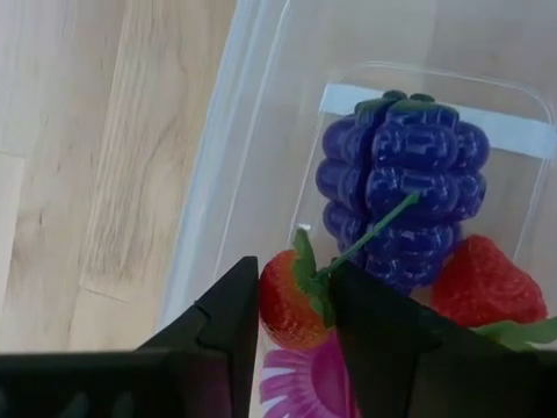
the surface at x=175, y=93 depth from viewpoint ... 0.170 metres
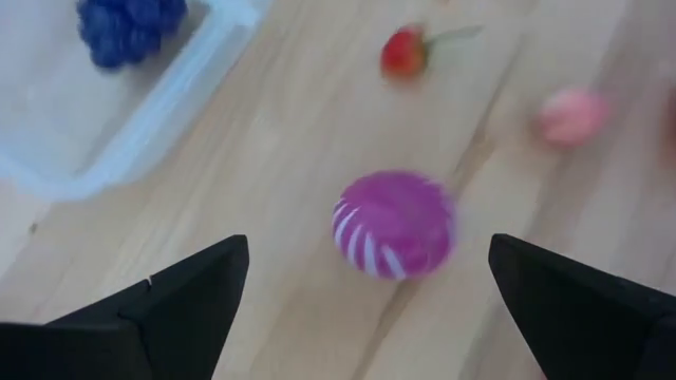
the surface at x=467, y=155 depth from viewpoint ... 0.189 metres
